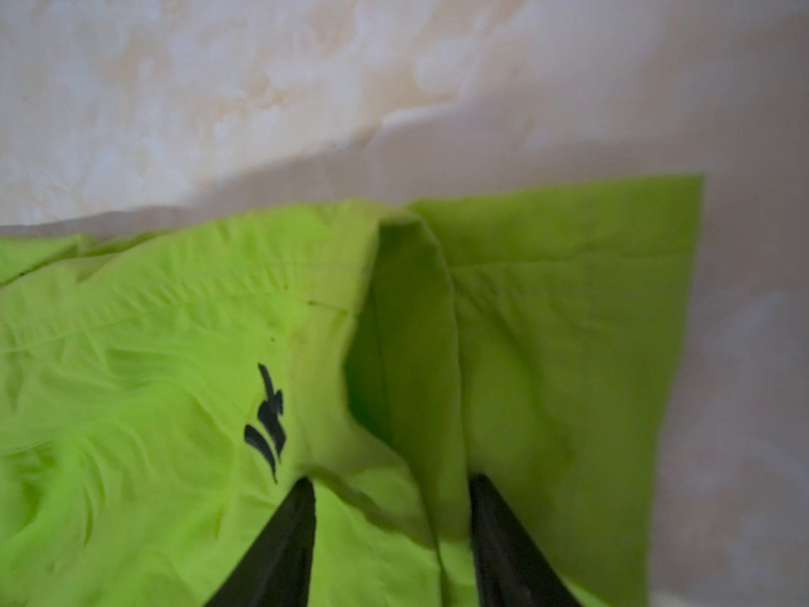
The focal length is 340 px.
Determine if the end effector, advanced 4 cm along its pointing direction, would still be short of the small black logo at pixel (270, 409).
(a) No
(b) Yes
(a)
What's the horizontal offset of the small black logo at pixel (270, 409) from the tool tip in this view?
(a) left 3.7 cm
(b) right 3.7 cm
(a)
